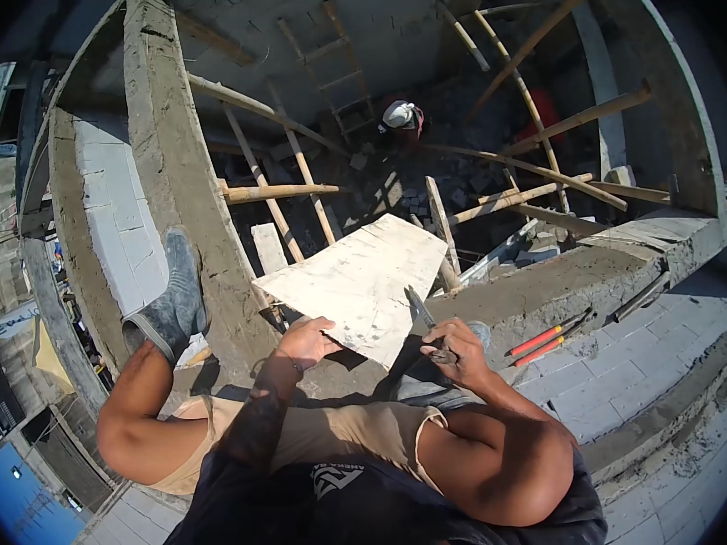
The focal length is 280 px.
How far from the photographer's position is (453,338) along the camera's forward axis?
0.38m

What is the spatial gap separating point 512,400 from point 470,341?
12.2 centimetres

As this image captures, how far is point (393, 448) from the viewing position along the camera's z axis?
0.31 metres

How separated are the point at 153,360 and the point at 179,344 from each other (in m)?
0.10

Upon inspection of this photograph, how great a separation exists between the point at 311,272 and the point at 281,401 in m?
0.32

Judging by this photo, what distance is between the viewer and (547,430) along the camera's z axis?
197 mm

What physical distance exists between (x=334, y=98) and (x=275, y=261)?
69.84 inches

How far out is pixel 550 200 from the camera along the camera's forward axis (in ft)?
5.39

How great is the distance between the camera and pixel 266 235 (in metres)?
0.85

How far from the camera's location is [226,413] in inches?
13.90

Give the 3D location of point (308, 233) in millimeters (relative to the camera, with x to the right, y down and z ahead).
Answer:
(-705, -507, 3531)

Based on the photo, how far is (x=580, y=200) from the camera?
1.47 m

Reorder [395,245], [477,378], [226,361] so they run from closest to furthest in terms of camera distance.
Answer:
1. [477,378]
2. [226,361]
3. [395,245]

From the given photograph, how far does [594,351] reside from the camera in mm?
1140

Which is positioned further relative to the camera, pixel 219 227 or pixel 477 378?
pixel 219 227

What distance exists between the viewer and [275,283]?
524 millimetres

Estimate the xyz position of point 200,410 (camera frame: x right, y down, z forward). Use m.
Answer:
(-0.263, 0.221, 0.354)

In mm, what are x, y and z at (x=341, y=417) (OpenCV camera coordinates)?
(-37, 251, 437)

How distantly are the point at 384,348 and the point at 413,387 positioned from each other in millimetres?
100

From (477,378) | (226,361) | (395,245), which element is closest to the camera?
(477,378)

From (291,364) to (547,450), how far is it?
345mm

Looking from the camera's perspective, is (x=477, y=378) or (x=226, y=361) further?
(x=226, y=361)
